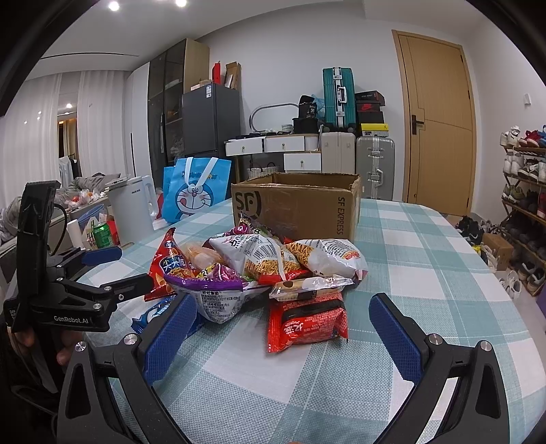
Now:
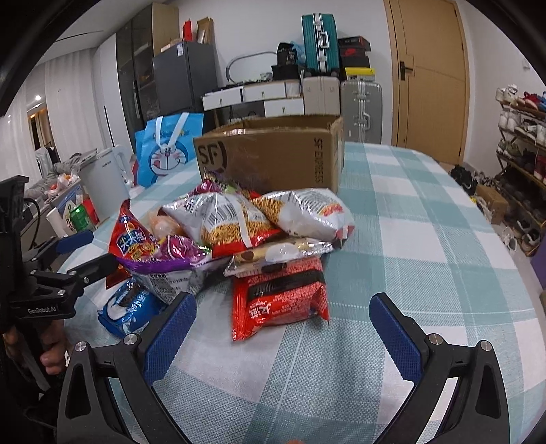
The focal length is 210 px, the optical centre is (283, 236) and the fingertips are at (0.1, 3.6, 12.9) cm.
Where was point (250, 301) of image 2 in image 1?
[285, 321]
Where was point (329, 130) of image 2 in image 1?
[350, 190]
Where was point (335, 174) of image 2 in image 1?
[353, 228]
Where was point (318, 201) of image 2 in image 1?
[341, 248]
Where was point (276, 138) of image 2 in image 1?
[307, 194]
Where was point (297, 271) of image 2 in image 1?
[323, 300]
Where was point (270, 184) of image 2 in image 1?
[298, 233]
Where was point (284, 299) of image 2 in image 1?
[313, 320]
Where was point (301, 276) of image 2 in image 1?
[326, 304]
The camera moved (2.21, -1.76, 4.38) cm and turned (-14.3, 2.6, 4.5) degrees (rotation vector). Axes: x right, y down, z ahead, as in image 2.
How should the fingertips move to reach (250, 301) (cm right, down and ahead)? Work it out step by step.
In image 1: (285, 321)
Lens distortion: small
Corrected for the turn = (285, 321) rotated by (14.3, -2.6, -4.5) degrees = (280, 265)
Shift in y = 265 - 301 = -36 px
Pixels from centre = 265 - 236 = 29 px
Depth = (focal length * move down - pixels from centre * move ahead) / shift = (210 * (-1.76) - 29 * 4.38) / (-36) = (-369.6 - 127.02) / (-36) = -496.62 / (-36) = 13.8 cm
Right of the camera ≈ -2.2 cm
Down from the camera ≈ 4.5 cm
From the fingertips = (right, down, depth) - fingertips = (-2.2, 4.5, 13.8) - (0.1, 3.6, 12.9) = (-2.3, 0.9, 0.9) cm
Would the fingertips close on that exact spot? maybe
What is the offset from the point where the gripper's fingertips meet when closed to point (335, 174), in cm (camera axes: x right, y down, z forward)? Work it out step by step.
In image 1: (353, 228)
Lens distortion: small
Corrected for the turn = (353, 228) rotated by (14.3, -2.6, -4.5) degrees = (342, 169)
Shift in x = 342 - 335 = 7 px, too small to triangulate
Depth ≈ 26.8 cm
Right of the camera ≈ 7.1 cm
Down from the camera ≈ -8.4 cm
From the fingertips = (right, down, depth) - fingertips = (7.1, -8.4, 26.8) - (0.1, 3.6, 12.9) = (7.0, -12.0, 13.9) cm
Would the fingertips close on that exact spot? no
